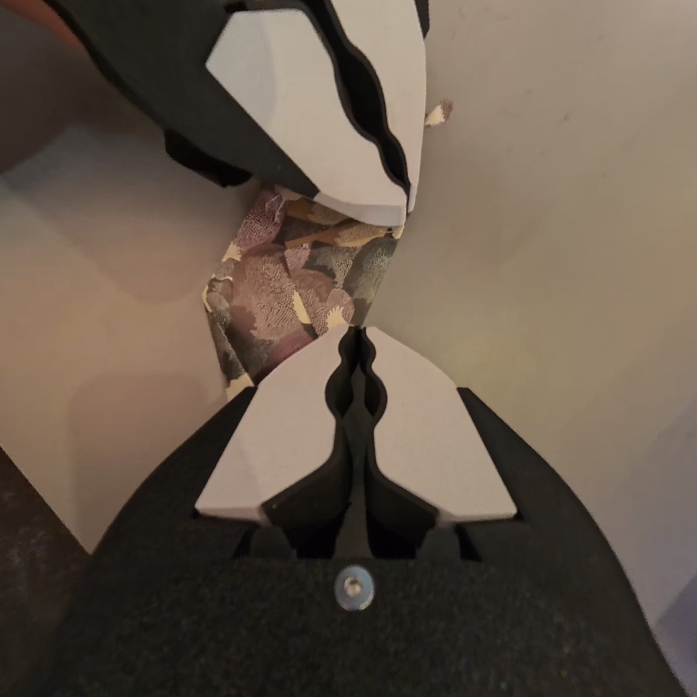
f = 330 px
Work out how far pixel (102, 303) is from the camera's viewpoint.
Estimated at 141 mm.
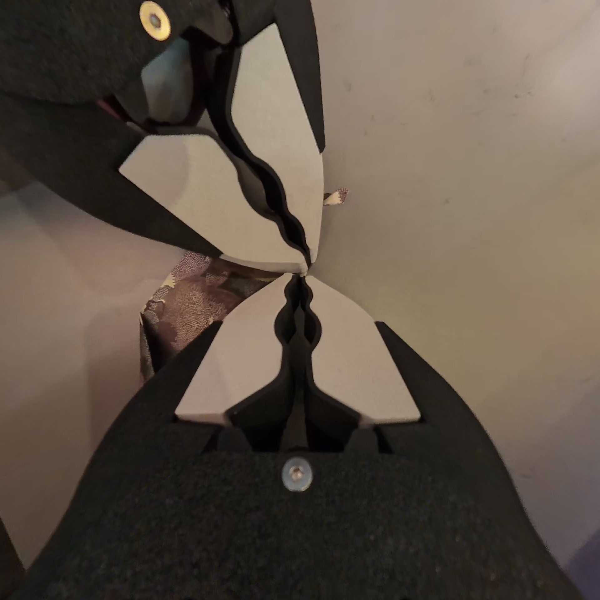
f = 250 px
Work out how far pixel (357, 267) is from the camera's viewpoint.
Estimated at 150 mm.
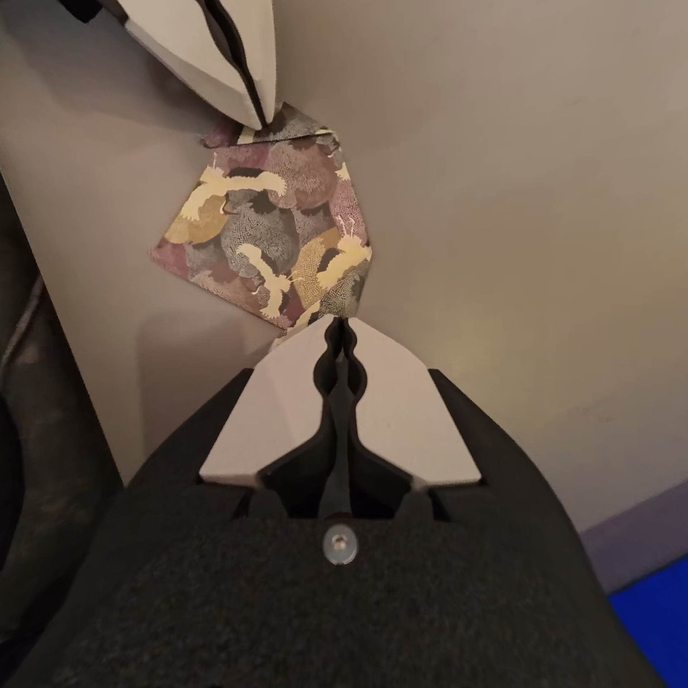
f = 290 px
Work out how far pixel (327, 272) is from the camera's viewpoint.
Estimated at 148 mm.
